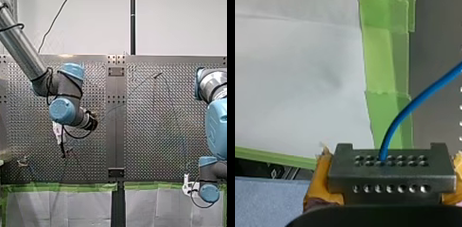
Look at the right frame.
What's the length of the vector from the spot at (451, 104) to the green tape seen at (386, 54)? 7.4 cm
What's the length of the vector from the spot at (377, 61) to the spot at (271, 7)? 10.2 cm
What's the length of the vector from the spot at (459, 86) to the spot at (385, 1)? 9.4 cm
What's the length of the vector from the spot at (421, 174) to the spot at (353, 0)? 19.3 cm
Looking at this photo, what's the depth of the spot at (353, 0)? 27.5 cm
